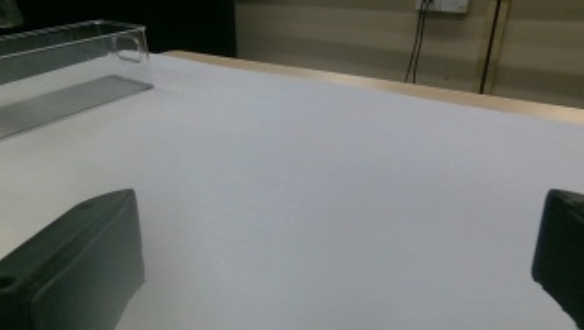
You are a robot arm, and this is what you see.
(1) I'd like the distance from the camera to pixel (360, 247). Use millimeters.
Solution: Around 235 millimeters
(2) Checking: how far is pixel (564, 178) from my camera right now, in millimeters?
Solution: Around 289 millimeters
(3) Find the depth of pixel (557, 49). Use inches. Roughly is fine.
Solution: Around 50 inches
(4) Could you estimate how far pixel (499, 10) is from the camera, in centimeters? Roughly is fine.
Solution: Around 131 centimeters
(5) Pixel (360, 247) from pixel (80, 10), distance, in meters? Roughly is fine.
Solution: Around 1.04 meters
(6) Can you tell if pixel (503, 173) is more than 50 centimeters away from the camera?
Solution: No
